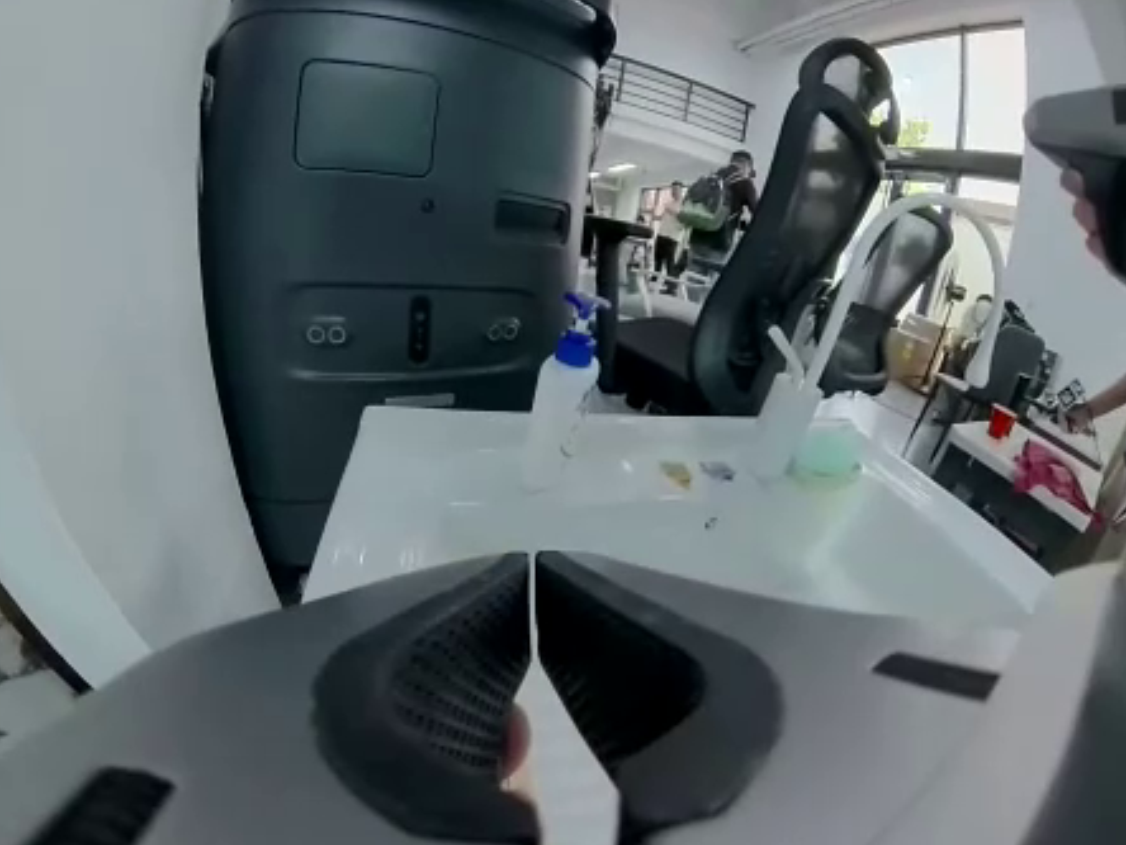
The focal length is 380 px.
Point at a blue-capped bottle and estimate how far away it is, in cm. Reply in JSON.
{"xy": [569, 371], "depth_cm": 29.7}
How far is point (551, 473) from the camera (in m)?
0.325
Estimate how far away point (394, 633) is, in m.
0.062
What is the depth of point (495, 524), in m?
0.287
